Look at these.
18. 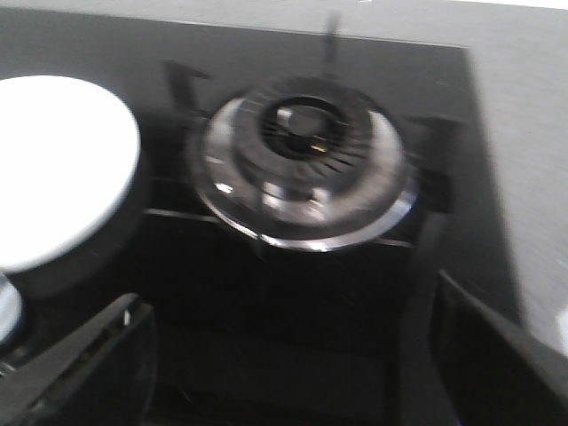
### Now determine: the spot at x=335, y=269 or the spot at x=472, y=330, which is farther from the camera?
The more distant is the spot at x=335, y=269.

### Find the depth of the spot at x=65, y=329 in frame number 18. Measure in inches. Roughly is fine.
Close to 10in.

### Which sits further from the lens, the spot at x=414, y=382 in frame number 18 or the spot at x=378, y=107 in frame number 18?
the spot at x=378, y=107 in frame number 18

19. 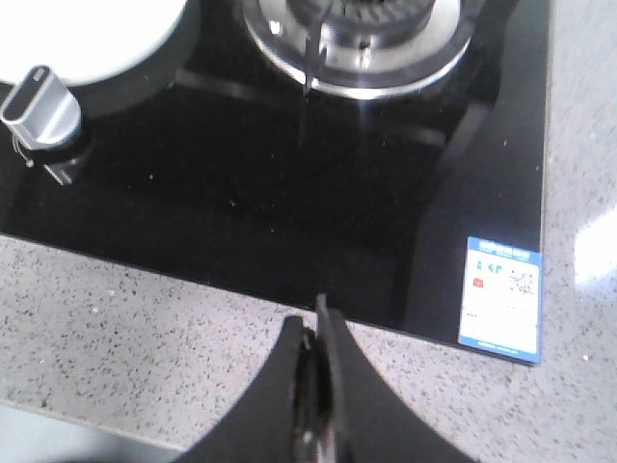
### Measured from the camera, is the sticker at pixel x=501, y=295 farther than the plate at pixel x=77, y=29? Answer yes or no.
no

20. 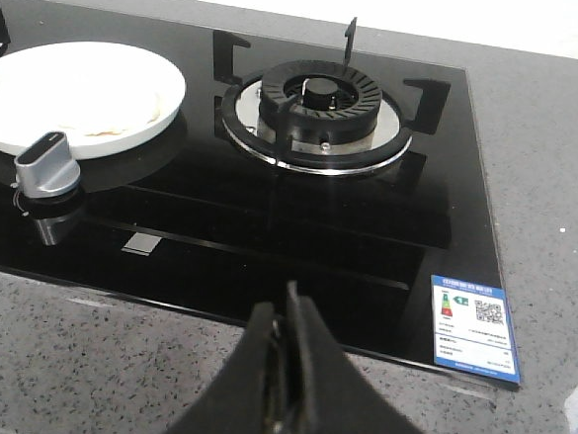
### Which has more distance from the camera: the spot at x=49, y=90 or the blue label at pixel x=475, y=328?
The spot at x=49, y=90.

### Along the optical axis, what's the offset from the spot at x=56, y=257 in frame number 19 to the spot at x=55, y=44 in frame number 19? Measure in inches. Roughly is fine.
About 2in further away.

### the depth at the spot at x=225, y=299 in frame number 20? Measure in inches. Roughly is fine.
Looks like 12in.

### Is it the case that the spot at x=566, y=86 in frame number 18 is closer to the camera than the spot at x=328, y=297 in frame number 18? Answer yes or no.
no

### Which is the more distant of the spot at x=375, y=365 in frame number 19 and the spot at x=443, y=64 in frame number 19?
The spot at x=443, y=64 in frame number 19, by depth.

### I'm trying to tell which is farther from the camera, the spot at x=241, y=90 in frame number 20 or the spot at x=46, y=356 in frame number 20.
The spot at x=241, y=90 in frame number 20 is deeper.

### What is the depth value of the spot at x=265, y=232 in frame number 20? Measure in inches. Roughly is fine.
I'd estimate 13in.

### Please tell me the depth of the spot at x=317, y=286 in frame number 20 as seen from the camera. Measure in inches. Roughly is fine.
Maybe 12in.

